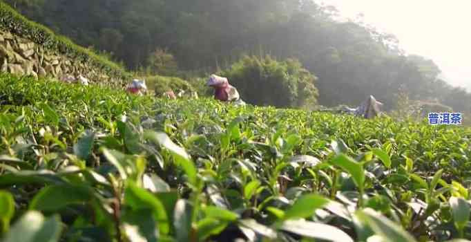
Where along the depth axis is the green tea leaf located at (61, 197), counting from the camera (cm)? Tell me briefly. About 47.4 cm from the camera.
